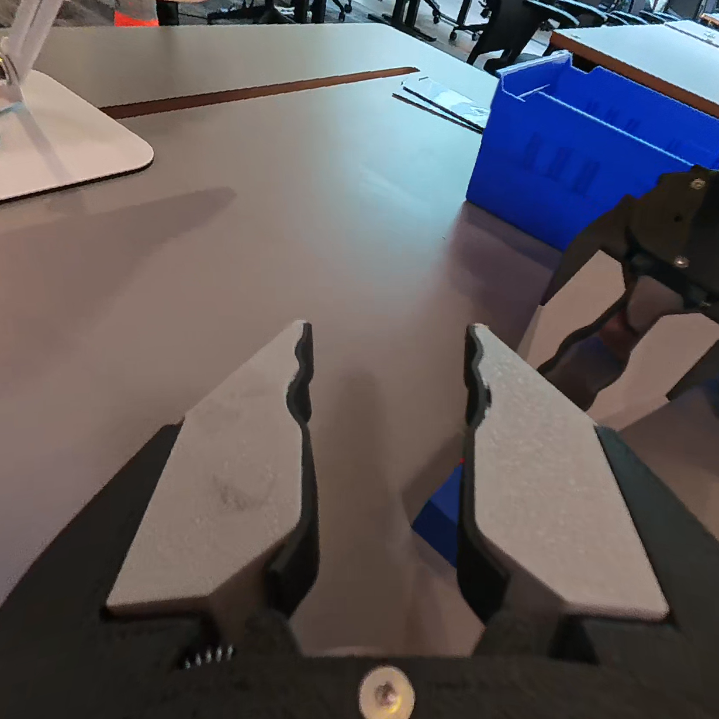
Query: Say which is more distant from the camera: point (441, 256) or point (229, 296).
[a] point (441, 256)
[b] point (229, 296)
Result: [a]
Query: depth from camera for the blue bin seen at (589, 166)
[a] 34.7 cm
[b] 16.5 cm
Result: [a]
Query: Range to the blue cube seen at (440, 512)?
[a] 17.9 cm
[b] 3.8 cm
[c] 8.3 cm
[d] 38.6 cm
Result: [a]
